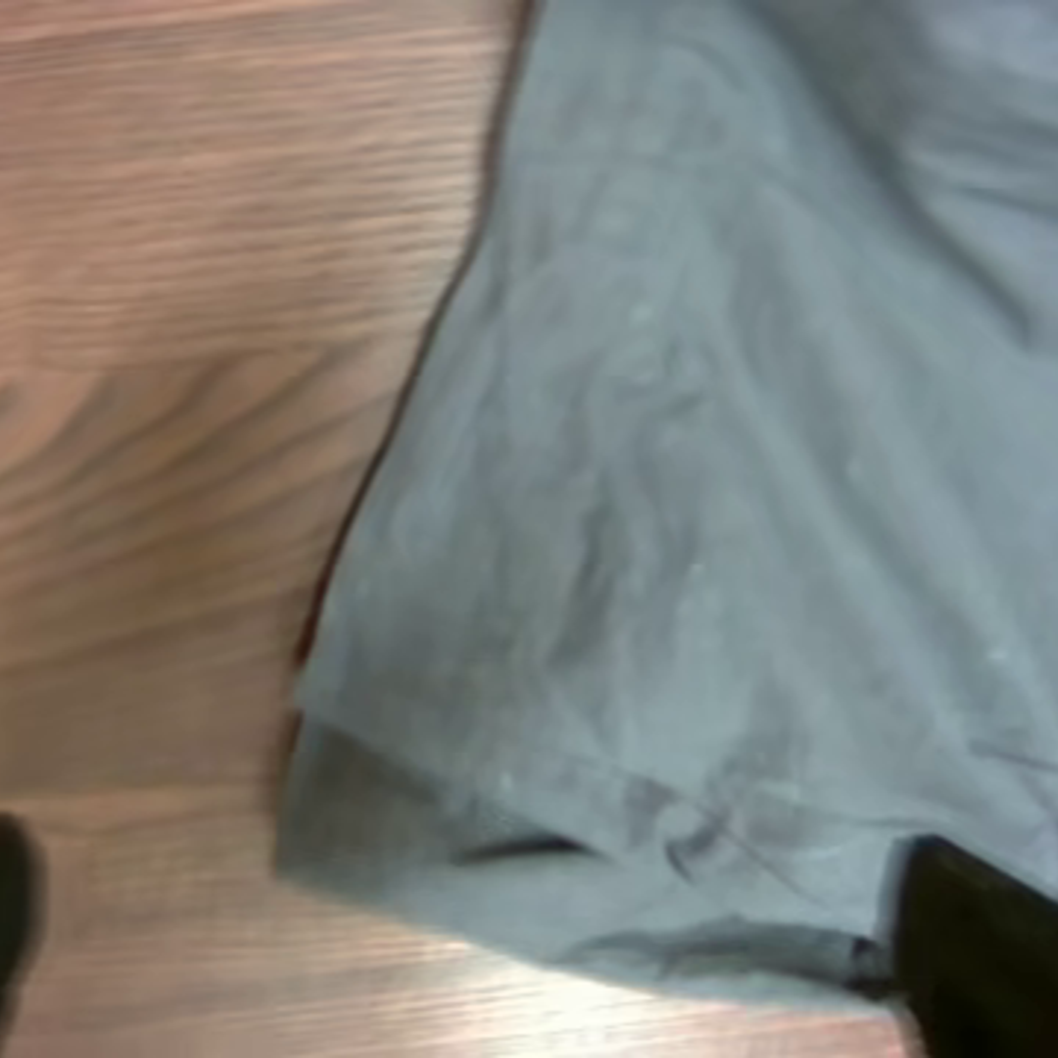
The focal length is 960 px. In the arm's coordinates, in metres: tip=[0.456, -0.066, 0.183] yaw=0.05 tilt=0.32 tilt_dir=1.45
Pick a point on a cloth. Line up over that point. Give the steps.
Cloth: at (871, 545)
Spot straight below the gripper: (429, 555)
Error right in the image ≈ 0.133 m
Error up in the image ≈ 0.002 m
Image right, in the arm's axes = (cos(yaw), sin(yaw)) = (cos(0.05), sin(0.05)) = (0.999, 0.050)
Image up, in the arm's axes = (-sin(yaw), cos(yaw)) = (-0.050, 0.999)
Move = error right * image right + error up * image up = 0.133 * (0.999, 0.050) + 0.002 * (-0.050, 0.999) = (0.133, 0.009) m
Target = tip + move = (0.456, -0.066) + (0.133, 0.009) = (0.589, -0.057) m
Length of the move = sqrt(0.133^2 + 0.009^2) = 0.133 m
Lined up before moving (within 0.02 m)? 0.133 >= 0.02, so no
